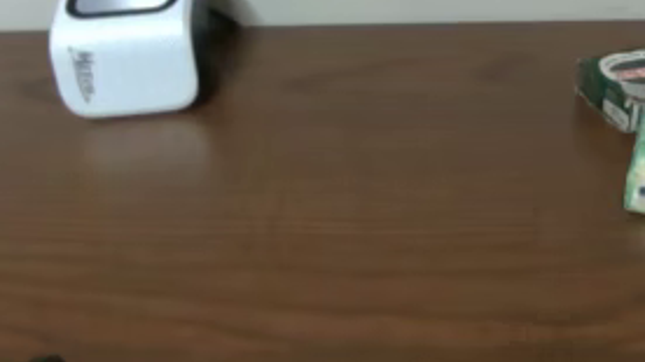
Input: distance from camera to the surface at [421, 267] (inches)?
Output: 14.3in
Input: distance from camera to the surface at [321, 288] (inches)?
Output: 14.3in
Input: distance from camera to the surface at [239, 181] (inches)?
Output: 17.6in
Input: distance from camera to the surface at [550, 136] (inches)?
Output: 17.5in
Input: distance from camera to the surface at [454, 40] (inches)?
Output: 22.6in
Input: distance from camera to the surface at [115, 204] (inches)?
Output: 17.5in
